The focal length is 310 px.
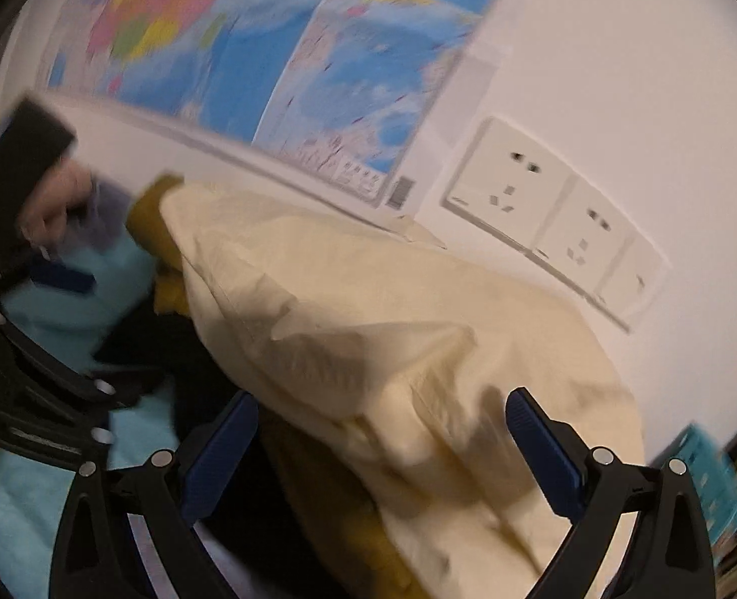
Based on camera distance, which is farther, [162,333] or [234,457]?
[162,333]

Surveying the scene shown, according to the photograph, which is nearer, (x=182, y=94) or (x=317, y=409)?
(x=317, y=409)

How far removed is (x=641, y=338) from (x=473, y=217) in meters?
0.24

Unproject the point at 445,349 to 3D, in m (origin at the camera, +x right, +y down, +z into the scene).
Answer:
(0.030, 0.020, 0.119)

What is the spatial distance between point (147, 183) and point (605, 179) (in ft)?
1.55

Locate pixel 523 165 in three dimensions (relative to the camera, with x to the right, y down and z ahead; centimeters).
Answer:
(12.2, -10.7, 20.7)

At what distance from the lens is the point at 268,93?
0.716 ft

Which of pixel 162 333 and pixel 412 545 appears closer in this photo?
pixel 412 545

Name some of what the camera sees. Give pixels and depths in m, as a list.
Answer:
- cream garment [405, 343]: 0.117 m

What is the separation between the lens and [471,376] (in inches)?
4.50

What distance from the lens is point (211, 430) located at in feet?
0.26

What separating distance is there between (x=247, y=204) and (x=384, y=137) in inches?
4.62

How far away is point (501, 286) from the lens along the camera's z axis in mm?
214

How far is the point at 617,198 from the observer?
0.20 meters

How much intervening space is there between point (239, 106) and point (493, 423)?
30.6cm

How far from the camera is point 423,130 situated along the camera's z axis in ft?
0.70

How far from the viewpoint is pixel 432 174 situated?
0.23m

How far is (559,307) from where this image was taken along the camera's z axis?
0.741 ft
